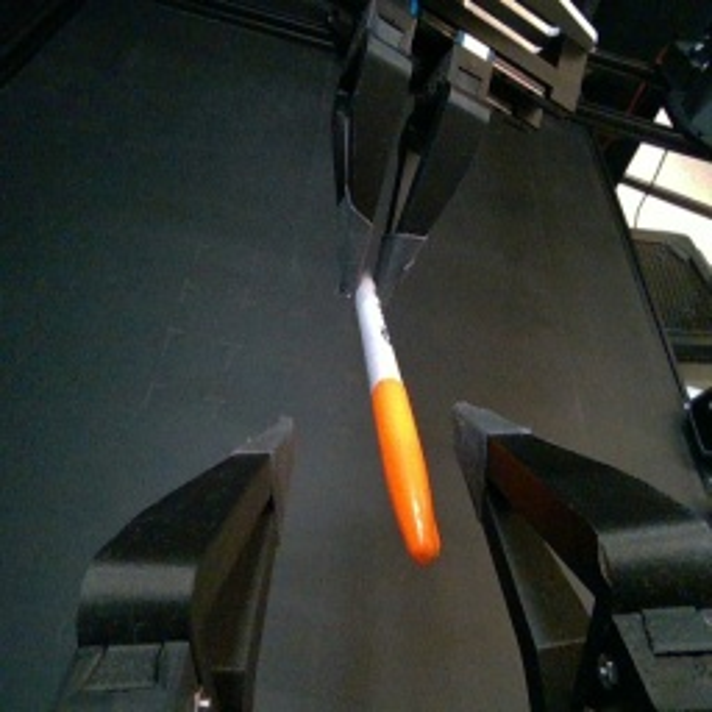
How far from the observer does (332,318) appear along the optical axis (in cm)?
40.2

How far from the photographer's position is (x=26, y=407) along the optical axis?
1.030ft

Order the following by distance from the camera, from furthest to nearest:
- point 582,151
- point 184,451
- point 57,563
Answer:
point 582,151 > point 184,451 > point 57,563

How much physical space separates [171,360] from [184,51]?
0.397 metres

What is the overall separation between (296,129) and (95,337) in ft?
1.008

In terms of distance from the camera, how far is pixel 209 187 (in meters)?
0.460

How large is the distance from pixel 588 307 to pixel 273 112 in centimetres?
41.1

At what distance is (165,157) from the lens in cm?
47.1

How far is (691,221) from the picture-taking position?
4.478 ft

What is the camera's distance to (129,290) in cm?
37.9

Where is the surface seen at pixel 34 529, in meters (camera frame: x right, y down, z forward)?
(-0.207, 0.082, 0.277)

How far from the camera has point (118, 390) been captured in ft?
1.091

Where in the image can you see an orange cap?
(407, 474)

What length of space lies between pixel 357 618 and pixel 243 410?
0.145 metres

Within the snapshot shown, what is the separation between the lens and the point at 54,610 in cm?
25.8

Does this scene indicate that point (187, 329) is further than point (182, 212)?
No

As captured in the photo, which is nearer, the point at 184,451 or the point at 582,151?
the point at 184,451

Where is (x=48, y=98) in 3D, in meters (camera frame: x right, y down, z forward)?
(-0.346, -0.222, 0.486)
